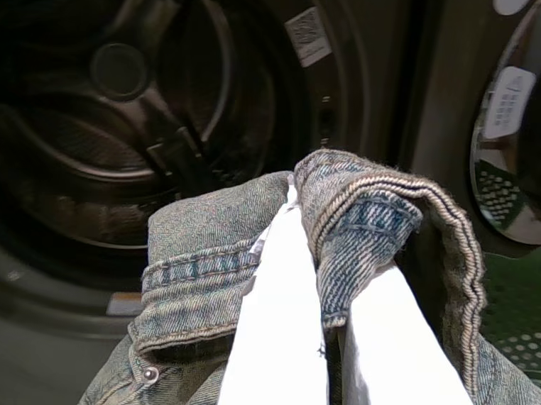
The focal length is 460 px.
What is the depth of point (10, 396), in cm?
70.5
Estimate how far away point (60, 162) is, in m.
0.95
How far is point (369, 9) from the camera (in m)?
0.53
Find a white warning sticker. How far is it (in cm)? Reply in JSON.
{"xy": [307, 33], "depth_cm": 56.1}
